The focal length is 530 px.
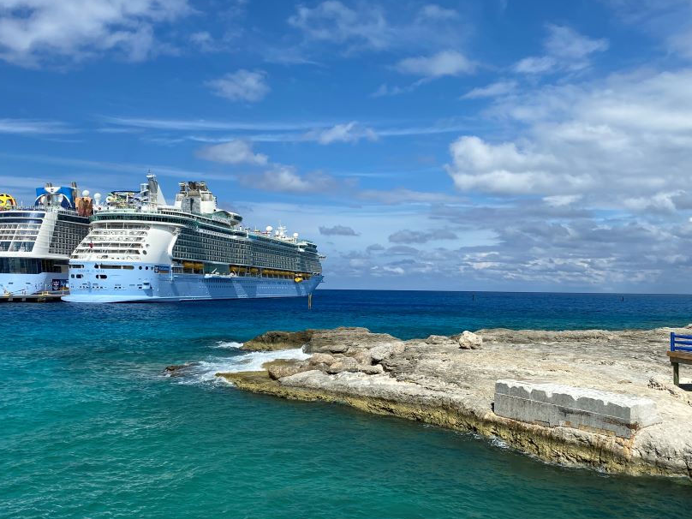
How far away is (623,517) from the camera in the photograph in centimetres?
1188

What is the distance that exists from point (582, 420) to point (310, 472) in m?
7.95

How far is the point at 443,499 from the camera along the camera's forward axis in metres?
12.7

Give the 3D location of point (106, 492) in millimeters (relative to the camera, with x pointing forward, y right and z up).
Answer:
(12664, -5844, -5714)

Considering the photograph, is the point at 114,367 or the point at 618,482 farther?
the point at 114,367

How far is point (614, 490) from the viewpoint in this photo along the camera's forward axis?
13.3 meters

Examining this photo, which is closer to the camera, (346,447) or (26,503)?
(26,503)

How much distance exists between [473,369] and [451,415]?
409 centimetres

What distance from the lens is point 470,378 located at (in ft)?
69.9

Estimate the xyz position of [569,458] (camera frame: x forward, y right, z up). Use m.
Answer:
(15.04, 6.25, -5.60)

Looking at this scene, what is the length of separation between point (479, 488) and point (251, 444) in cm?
703

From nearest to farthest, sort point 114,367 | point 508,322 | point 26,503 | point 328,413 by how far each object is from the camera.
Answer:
1. point 26,503
2. point 328,413
3. point 114,367
4. point 508,322

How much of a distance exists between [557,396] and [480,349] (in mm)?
11592

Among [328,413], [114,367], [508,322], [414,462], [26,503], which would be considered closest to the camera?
[26,503]

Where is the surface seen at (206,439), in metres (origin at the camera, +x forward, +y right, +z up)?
(16.91, -4.50, -5.85)

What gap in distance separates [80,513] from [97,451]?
4.25 metres

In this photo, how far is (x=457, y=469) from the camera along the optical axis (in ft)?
47.9

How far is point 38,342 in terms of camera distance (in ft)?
130

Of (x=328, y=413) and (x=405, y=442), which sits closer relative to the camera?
(x=405, y=442)

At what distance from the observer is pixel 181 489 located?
42.6 feet

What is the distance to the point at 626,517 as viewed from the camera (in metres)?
11.9

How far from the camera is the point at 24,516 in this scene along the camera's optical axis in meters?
11.4

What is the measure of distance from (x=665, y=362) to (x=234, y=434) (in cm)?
2080
